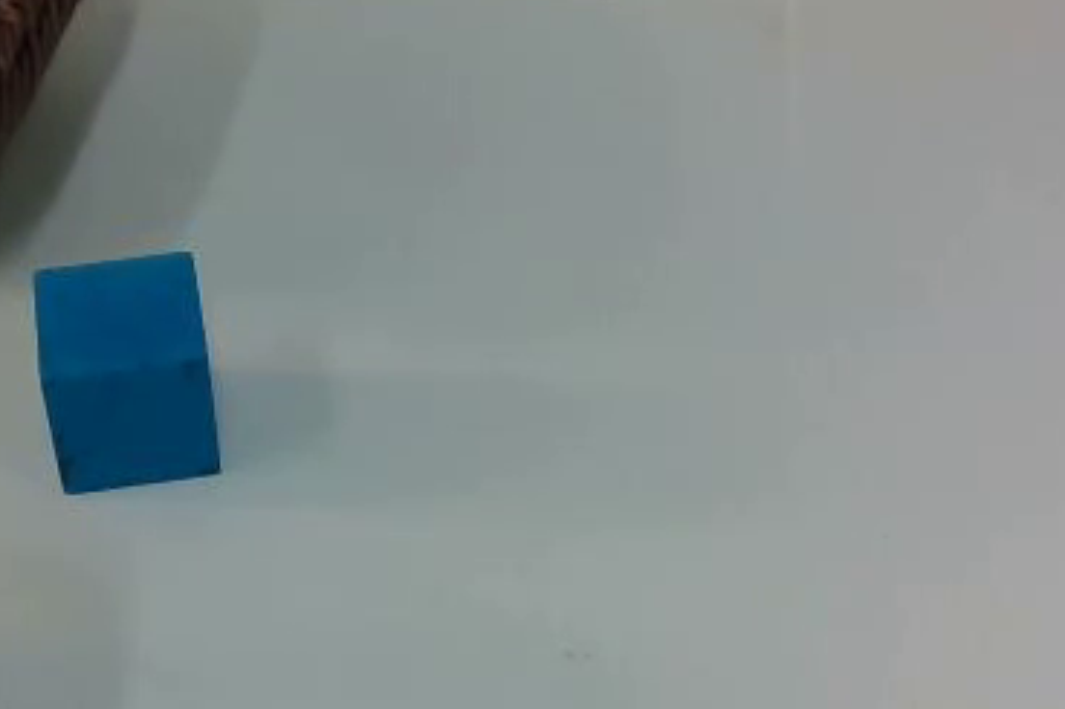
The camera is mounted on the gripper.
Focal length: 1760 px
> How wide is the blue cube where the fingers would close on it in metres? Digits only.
0.048
